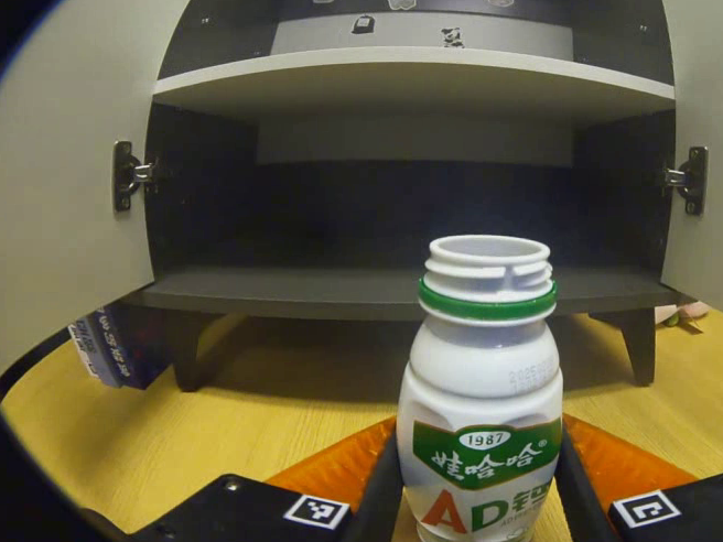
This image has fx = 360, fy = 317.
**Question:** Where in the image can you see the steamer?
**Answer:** not in view

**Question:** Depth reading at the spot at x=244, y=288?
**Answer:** 29 cm

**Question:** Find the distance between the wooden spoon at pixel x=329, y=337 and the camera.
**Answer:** no wooden spoon in this image

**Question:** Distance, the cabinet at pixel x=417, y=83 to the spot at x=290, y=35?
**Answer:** 37 cm

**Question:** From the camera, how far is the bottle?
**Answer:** 9 cm

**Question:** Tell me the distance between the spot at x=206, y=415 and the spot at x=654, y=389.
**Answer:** 46 cm

